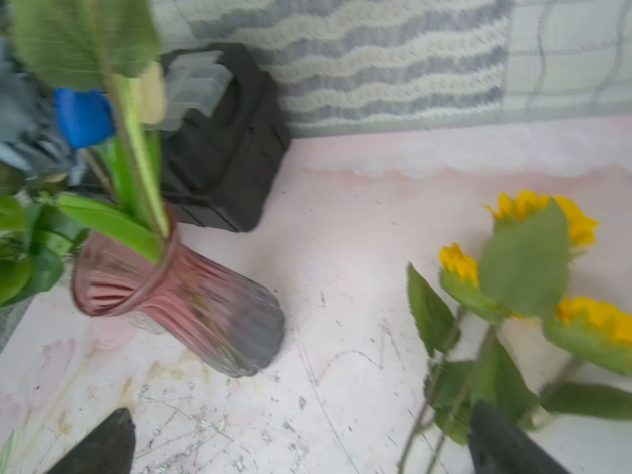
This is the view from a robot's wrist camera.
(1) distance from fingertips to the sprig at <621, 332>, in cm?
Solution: The distance from the fingertips to the sprig at <621, 332> is 28 cm.
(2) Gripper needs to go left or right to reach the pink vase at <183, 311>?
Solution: In the photo, the pink vase at <183, 311> is found to the left of the gripper.
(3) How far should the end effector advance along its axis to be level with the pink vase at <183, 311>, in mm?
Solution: Ignoring sideways offset, the pink vase at <183, 311> is ahead of the fingertips along the gripper's axis by 175 mm.
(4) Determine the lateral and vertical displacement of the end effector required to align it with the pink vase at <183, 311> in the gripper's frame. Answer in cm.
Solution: To line the gripper up with the pink vase at <183, 311> in its own frame, it should move 10 cm to the left and 11 cm down.
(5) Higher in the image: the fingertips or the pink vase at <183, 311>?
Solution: The pink vase at <183, 311> is higher in the image.
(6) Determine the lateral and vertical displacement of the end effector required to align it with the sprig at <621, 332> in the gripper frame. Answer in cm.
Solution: The in-plane displacement from the gripper axis to the sprig at <621, 332> amounts to 23 cm to the right and 8 cm down.
